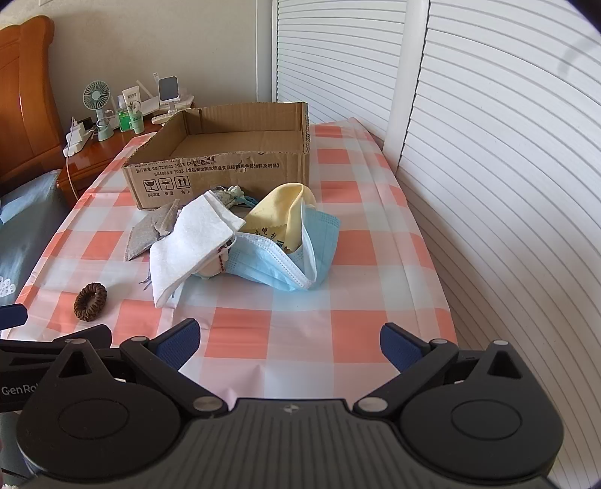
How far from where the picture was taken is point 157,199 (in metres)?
0.36

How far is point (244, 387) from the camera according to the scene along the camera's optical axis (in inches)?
8.37

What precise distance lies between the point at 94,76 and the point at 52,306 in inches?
38.49

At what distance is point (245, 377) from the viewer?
21.9 cm

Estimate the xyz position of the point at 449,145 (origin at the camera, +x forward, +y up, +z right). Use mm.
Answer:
(366, 178, 249)

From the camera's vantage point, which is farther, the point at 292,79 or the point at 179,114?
the point at 292,79

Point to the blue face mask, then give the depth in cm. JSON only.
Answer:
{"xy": [286, 260], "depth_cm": 24.7}

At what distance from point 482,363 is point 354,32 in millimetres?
711

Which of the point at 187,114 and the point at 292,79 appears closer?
the point at 187,114

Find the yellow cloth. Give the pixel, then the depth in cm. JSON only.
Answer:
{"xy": [282, 207], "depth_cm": 27.1}

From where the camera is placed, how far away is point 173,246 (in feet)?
0.92

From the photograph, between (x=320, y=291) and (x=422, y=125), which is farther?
(x=422, y=125)

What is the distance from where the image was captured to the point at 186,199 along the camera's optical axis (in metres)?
0.36

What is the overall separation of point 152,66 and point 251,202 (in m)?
0.93

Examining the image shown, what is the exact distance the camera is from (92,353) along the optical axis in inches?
2.68

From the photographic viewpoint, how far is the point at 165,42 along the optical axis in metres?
0.74

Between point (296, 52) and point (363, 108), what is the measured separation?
411mm

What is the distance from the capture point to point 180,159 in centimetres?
31.8

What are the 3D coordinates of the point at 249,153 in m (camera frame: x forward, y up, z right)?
(0.316, 0.124, -0.050)
